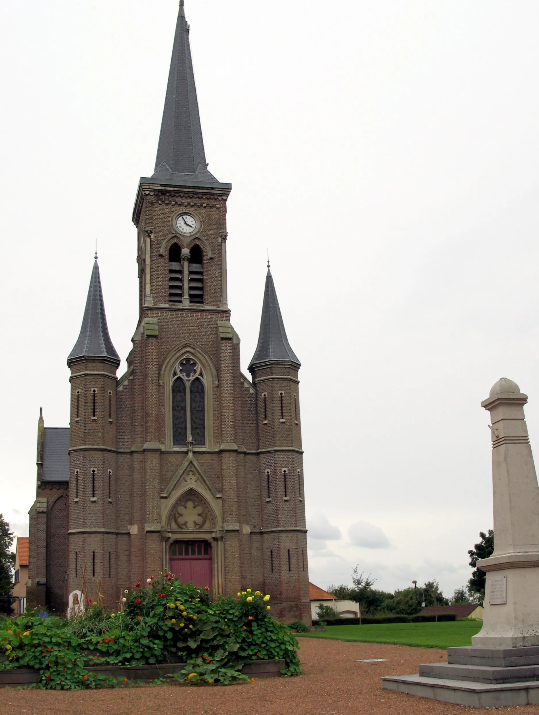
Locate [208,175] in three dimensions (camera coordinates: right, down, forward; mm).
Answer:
(-3083, -9130, 44014)

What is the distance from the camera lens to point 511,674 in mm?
11432

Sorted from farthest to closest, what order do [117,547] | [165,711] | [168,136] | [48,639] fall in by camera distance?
[168,136] > [117,547] > [48,639] > [165,711]

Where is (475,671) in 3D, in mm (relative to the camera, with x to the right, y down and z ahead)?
(2741, 4185, 11762)

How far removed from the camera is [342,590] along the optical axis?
233ft

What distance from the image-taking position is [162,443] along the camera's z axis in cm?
3900

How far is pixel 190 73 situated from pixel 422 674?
40341 mm

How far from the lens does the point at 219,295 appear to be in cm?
4194

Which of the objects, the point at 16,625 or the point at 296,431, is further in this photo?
the point at 296,431

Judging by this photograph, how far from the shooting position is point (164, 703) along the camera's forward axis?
12.8 meters

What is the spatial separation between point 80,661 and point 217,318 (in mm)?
27218

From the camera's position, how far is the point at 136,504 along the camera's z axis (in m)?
37.9

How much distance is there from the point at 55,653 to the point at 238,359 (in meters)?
26.2

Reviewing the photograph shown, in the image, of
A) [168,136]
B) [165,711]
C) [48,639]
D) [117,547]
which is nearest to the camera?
[165,711]

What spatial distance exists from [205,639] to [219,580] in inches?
879

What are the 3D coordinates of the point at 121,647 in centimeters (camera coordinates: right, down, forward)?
(-267, 523, 1592)

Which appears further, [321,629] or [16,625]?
[321,629]

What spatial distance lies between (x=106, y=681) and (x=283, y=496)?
78.9 feet

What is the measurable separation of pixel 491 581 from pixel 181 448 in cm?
2700

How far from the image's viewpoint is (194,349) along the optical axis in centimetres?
4072

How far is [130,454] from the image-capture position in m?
38.8

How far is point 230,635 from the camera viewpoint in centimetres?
1612

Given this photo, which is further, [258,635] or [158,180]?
[158,180]
